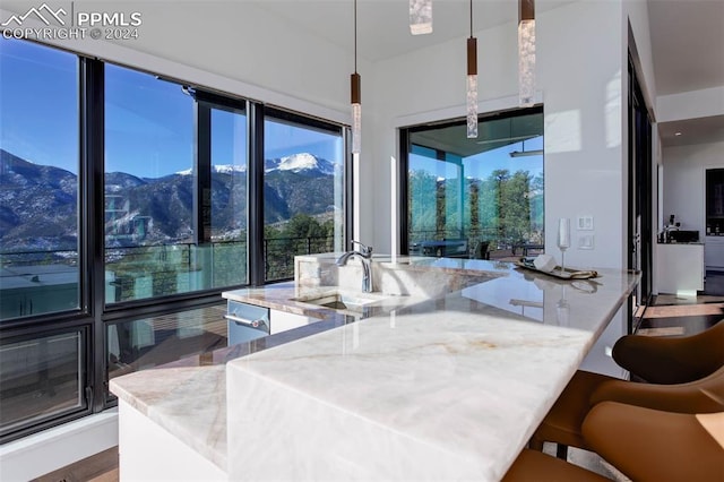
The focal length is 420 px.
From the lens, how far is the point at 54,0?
2.29 metres

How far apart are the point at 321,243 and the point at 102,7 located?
2411 millimetres

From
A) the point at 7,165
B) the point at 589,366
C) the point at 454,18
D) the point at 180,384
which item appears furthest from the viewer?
the point at 454,18

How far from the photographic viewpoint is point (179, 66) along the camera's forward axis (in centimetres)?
283

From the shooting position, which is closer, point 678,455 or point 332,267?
point 678,455

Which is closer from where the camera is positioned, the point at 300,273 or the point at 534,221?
the point at 300,273

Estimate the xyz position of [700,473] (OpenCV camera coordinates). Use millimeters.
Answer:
(620, 425, 763)

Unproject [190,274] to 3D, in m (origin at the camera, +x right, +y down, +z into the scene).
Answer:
(-1.25, 0.24, 3.04)

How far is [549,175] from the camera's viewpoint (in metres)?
3.36

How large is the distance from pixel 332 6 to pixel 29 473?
3.63 metres

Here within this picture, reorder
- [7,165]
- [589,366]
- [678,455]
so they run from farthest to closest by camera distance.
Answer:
1. [589,366]
2. [7,165]
3. [678,455]

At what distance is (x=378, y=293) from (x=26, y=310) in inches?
76.6

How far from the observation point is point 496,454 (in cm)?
44

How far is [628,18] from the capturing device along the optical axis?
317cm

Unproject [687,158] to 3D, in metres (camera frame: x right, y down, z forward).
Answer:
(7.04, -1.78, 9.02)

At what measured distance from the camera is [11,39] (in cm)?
222

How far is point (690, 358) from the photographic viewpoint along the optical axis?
4.69 ft

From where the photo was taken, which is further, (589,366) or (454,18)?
(454,18)

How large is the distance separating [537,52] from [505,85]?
1.12 ft

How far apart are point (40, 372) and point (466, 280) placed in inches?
94.5

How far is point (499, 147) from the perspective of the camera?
3.82 metres

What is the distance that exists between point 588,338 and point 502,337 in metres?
0.19

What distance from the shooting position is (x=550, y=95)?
334 cm
